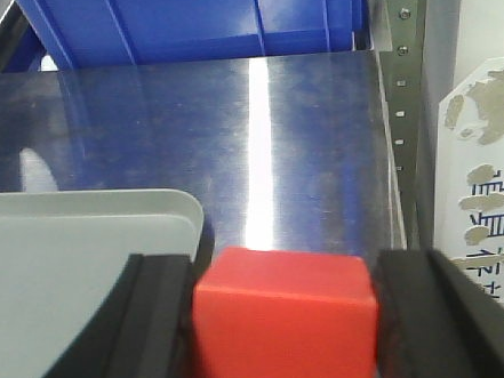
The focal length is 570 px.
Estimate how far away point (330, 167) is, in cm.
41.5
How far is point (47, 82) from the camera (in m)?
0.565
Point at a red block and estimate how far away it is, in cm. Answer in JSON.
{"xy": [285, 321], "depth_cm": 10.1}
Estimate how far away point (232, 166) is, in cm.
43.0
